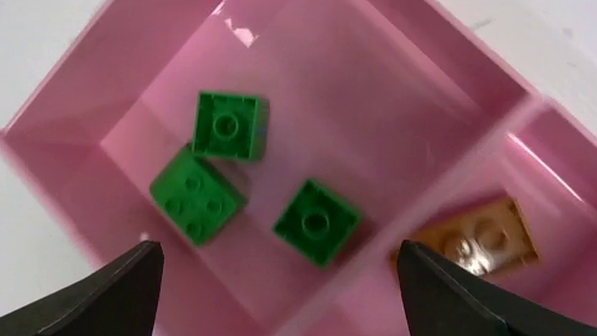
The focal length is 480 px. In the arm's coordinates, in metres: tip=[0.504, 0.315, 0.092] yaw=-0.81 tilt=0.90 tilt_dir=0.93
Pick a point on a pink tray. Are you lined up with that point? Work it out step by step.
Pink tray: at (72, 116)
Spot straight below the gripper: (317, 232)
Offset right in the picture: about -0.118 m
Offset up in the picture: about 0.057 m
Picture right, in the arm's axes = (cos(yaw), sin(yaw)) = (cos(-0.81), sin(-0.81)) = (0.689, -0.724)
Picture up, in the arm's axes = (-sin(yaw), cos(yaw)) = (0.724, 0.689)
Move = offset right * picture right + offset up * picture up = -0.118 * (0.689, -0.724) + 0.057 * (0.724, 0.689) = (-0.040, 0.125) m
New position = tip + move = (0.504, 0.315) + (-0.040, 0.125) = (0.464, 0.440) m
Length of the move = sqrt((-0.040)^2 + 0.125^2) = 0.131 m
Lined up (within 0.02 m)? 0.131 >= 0.02, so no
